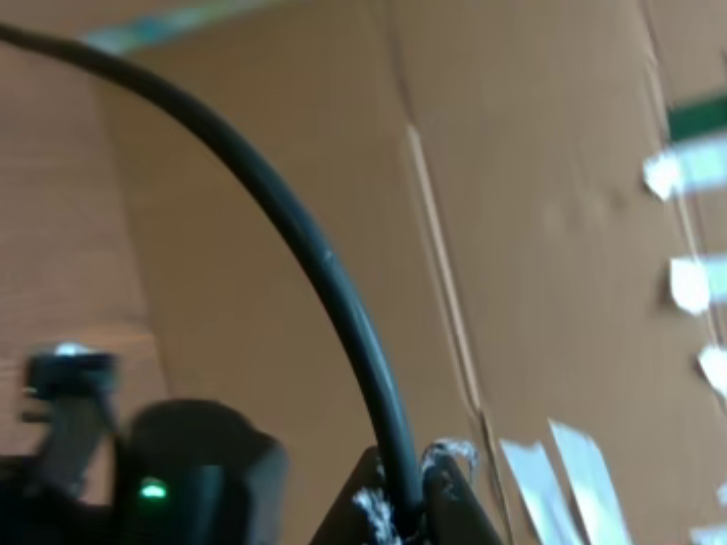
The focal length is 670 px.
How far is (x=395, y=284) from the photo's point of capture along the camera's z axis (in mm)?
892

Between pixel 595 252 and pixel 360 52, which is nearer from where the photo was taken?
pixel 595 252

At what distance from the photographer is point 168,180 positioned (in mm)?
965

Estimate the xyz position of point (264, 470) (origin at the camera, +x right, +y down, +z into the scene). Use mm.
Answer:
(-43, 87, 299)

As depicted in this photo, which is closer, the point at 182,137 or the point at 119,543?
the point at 119,543

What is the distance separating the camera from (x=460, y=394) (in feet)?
2.90

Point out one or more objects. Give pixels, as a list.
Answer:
- cable (313, 266)

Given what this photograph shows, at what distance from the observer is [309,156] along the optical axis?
0.90 metres

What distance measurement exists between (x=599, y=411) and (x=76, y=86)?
2.745 ft

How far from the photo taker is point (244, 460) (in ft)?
0.98

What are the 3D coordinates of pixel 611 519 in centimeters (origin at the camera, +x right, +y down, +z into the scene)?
(32.0, 31.8, 83.9)

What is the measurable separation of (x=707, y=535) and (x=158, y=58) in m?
0.97

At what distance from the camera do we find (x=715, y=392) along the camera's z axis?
31.04 inches

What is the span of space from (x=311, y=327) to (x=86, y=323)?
286 millimetres

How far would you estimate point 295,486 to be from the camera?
963 mm

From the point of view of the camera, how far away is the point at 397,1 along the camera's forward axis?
0.84 meters

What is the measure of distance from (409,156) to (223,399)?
438mm
